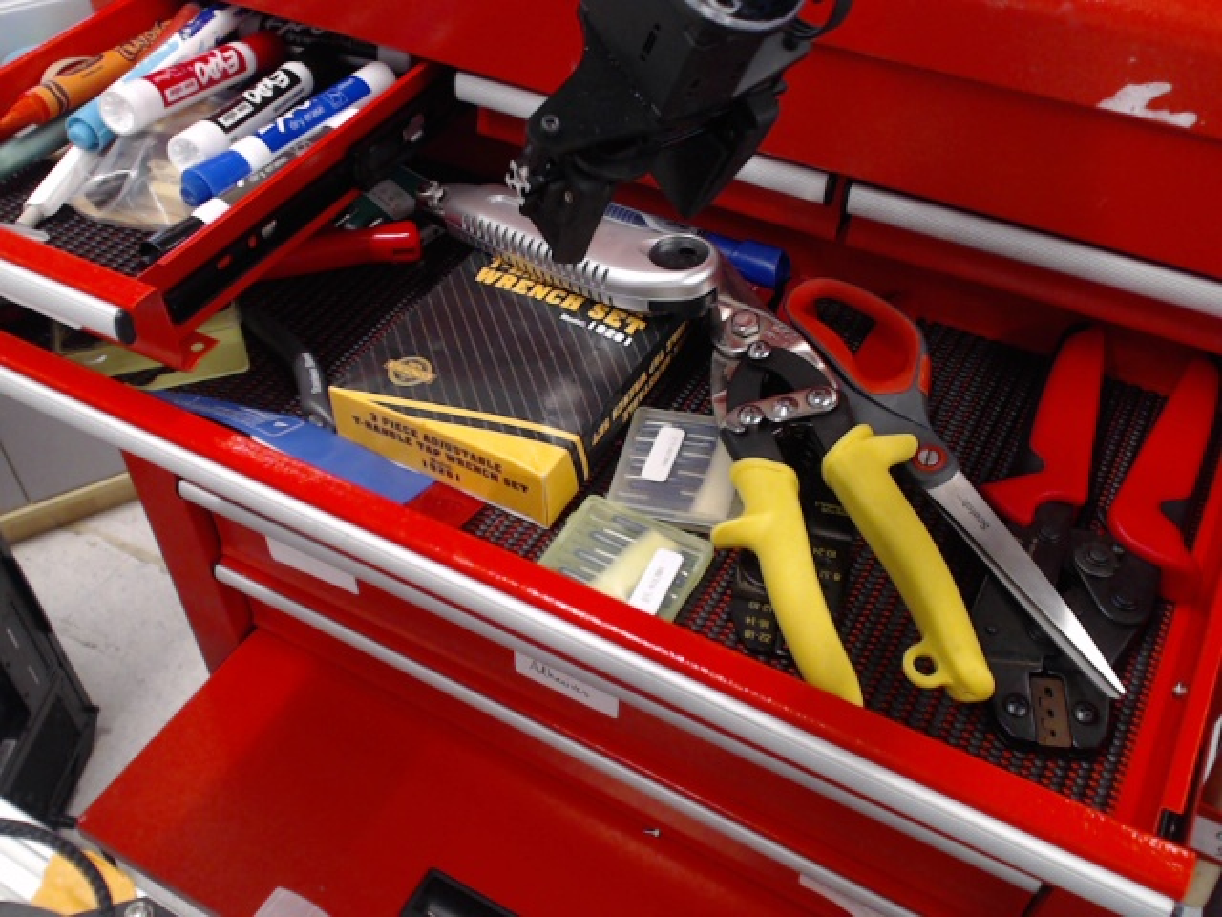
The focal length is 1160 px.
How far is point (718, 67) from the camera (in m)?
0.309
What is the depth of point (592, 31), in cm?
33.0
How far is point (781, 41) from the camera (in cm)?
34.9
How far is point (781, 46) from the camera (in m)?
0.348
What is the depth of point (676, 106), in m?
0.316
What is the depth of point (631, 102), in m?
0.324
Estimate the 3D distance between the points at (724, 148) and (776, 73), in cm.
3.3
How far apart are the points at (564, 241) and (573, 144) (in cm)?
4.2
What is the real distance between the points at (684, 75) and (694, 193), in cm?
8.9
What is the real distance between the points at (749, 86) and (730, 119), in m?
0.023
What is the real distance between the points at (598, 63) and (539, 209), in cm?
5.6
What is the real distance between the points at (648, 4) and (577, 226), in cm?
6.5
